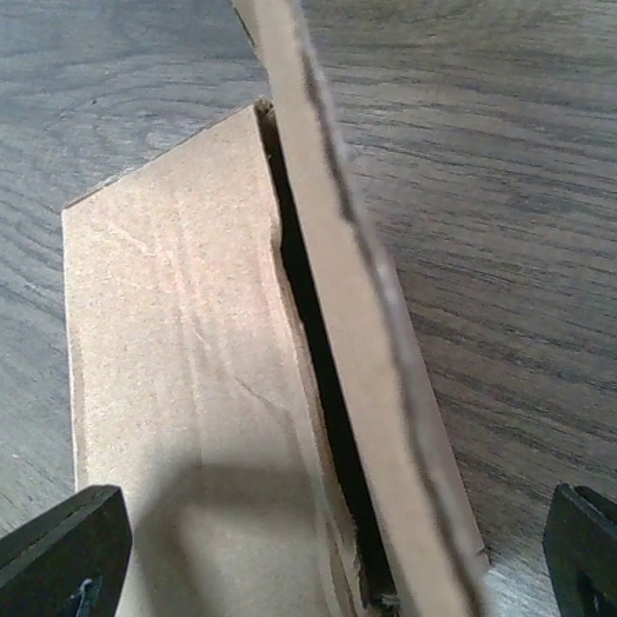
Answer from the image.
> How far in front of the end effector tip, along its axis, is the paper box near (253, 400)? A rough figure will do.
1 centimetre
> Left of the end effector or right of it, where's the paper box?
Left
